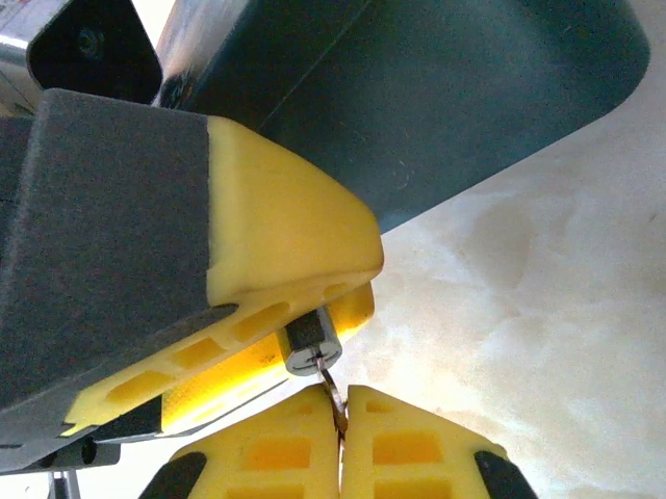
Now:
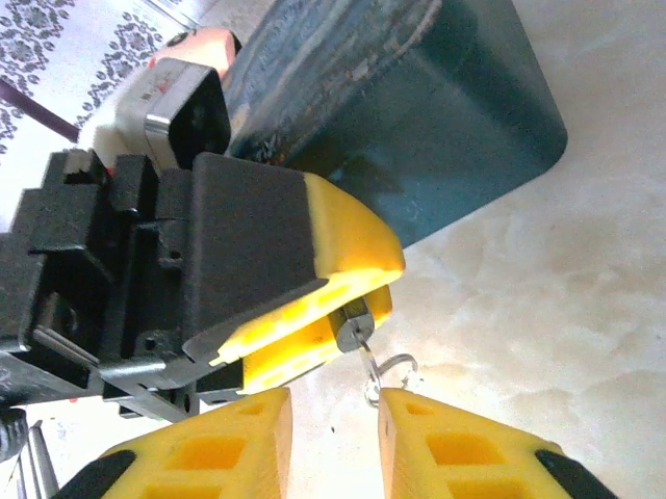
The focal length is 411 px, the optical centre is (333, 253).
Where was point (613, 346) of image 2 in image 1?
out of view
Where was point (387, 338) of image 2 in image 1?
[388, 360]
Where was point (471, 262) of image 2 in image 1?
[510, 263]
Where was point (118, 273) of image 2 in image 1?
out of view
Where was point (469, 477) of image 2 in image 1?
on the gripper
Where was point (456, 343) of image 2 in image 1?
[484, 385]
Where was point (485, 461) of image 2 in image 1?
on the gripper
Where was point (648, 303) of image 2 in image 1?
out of view
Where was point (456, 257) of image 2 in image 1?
[486, 253]
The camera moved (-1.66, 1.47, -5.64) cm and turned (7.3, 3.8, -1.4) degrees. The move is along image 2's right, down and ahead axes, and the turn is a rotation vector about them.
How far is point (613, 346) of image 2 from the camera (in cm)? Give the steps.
Same point in image 1: out of view, so can't triangulate
Estimated depth ≈ 12.6 cm
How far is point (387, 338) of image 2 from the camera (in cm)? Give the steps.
Same point in image 1: (388, 360)
Lens distortion: small
Without the rotation = (388, 360) rotated by (-7.3, -3.8, 1.4) degrees = (359, 418)
Shift in y = 418 − 338 = 80 px
Pixels from centre = 418 − 253 = 165 px
Depth = (focal length × move down − pixels from centre × move ahead) / shift = (411 × 1.47 − 165 × (-5.64)) / 80 = (604.17 − (-930.6)) / 80 = 1534.77 / 80 = 19.2 cm
